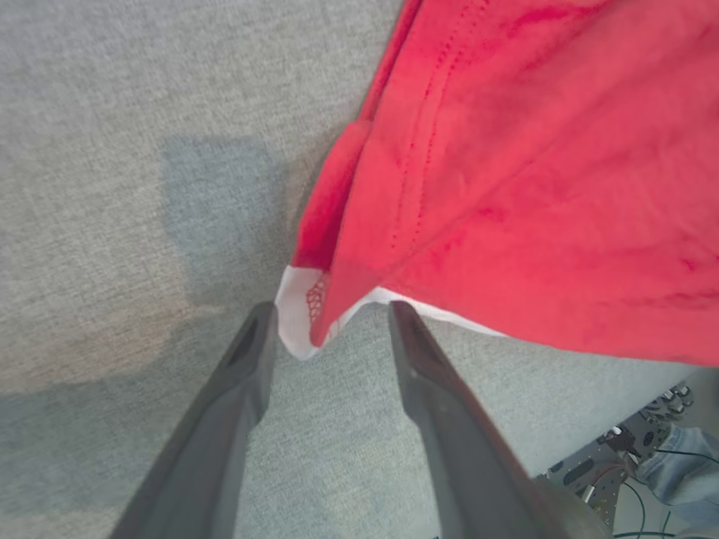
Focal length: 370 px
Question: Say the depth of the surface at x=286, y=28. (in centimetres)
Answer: It's roughly 10.8 centimetres from the lens.

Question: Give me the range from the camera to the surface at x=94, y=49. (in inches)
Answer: It's roughly 3.7 inches from the lens.

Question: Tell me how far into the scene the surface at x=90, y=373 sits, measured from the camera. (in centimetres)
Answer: The depth is 10.8 centimetres.

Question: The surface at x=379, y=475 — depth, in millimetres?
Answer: The camera is 157 millimetres from the surface at x=379, y=475.

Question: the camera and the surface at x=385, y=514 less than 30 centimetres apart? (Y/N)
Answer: Y

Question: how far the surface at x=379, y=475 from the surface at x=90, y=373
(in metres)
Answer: Somewhere around 0.115 metres.

